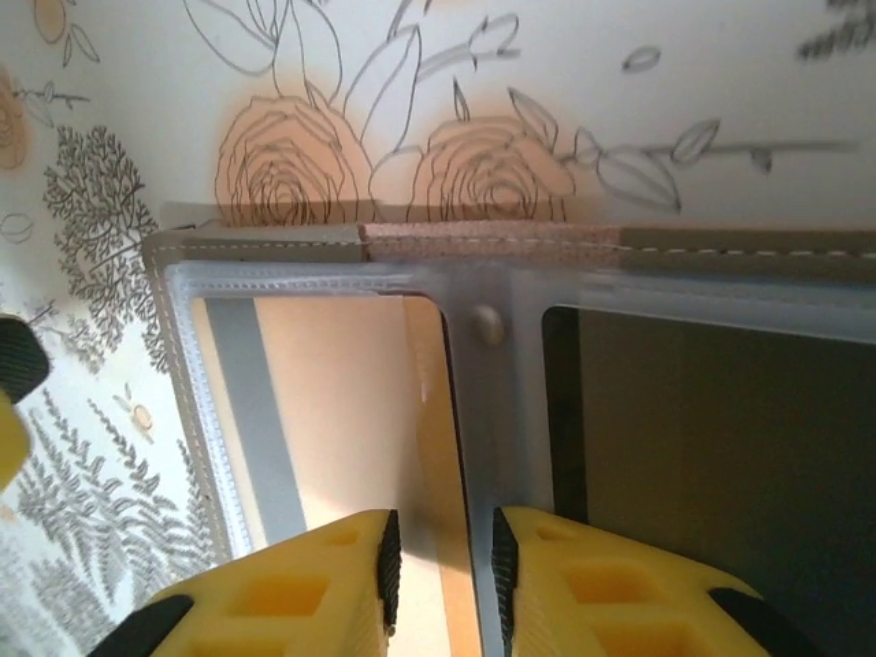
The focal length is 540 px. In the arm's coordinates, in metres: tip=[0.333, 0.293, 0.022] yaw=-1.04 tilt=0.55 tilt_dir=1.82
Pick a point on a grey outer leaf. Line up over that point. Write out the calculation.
Grey outer leaf: pixel (631, 174)
Going straight down, the gripper lands at: (448, 531)
Offset right in the picture: about 0.025 m
Offset up in the picture: about 0.060 m
Picture right, in the arm's axes = (cos(yaw), sin(yaw)) = (cos(-1.04), sin(-1.04)) = (0.506, -0.862)
Picture up, in the arm's axes = (-sin(yaw), cos(yaw)) = (0.862, 0.506)
Move = offset right * picture right + offset up * picture up = 0.025 * (0.506, -0.862) + 0.060 * (0.862, 0.506) = (0.064, 0.009) m
New position = tip + move = (0.333, 0.293) + (0.064, 0.009) = (0.397, 0.302) m
Length of the move = sqrt(0.064^2 + 0.009^2) = 0.065 m
Lined up before the move (within 0.02 m)? 0.065 >= 0.02, so no
